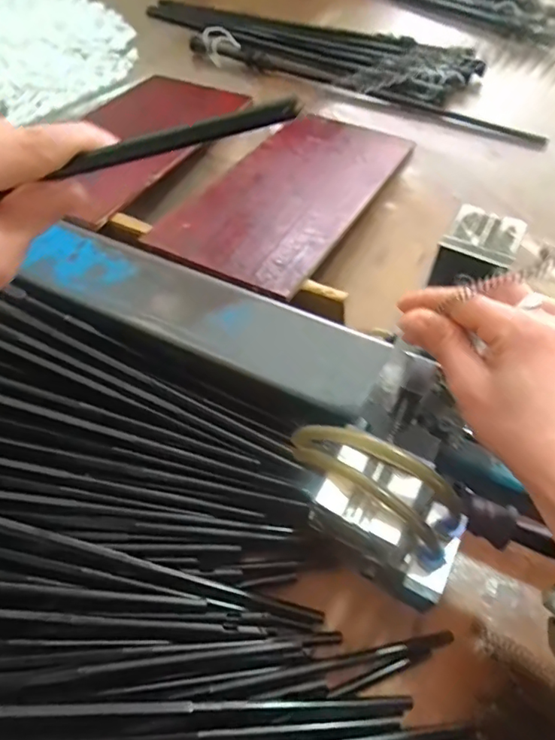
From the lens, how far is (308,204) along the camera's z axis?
57.5 cm

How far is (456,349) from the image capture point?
0.294m

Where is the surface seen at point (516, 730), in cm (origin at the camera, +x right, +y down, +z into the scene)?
(16.1, 24.3, 35.1)

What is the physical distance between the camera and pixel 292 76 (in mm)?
788

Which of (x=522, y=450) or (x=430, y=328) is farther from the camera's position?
(x=430, y=328)

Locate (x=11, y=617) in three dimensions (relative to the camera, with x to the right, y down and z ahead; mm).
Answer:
(-187, 175, 367)

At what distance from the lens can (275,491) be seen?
16.96 inches

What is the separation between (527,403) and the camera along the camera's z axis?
26.3 cm

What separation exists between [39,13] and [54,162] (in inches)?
37.36

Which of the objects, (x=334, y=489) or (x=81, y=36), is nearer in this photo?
(x=334, y=489)

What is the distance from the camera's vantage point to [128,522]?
0.412 meters

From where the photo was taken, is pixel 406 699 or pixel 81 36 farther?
pixel 81 36

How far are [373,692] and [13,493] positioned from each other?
0.309m

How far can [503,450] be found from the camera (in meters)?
0.272

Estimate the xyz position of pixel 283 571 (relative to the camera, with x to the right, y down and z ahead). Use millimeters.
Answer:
(4, 159, 411)

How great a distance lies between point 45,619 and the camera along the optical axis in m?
0.370

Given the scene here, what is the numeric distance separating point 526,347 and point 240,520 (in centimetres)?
26.0

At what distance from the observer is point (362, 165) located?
2.111ft

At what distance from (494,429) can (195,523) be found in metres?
0.249

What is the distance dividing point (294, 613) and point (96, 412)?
0.760ft

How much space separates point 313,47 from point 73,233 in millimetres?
527

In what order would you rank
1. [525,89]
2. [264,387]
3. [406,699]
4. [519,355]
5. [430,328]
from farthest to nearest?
[525,89] > [264,387] > [406,699] > [430,328] > [519,355]

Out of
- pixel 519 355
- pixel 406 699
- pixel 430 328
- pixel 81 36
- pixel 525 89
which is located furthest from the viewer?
pixel 81 36
